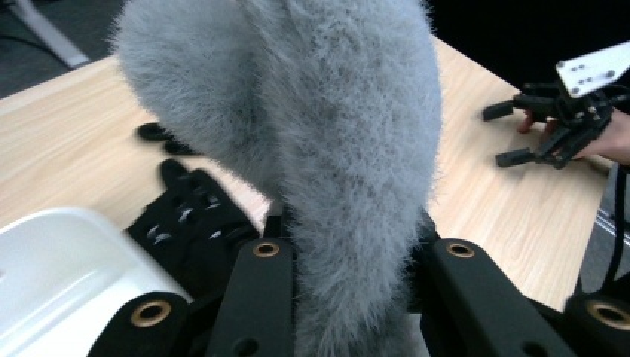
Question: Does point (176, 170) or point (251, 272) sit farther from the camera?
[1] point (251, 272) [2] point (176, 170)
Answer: 2

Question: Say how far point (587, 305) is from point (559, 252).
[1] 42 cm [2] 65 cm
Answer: 1

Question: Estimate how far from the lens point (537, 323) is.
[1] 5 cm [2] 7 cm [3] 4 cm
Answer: 1

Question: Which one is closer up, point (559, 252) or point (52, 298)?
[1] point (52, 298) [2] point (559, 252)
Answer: 1

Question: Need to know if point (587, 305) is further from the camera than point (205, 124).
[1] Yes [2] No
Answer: 2

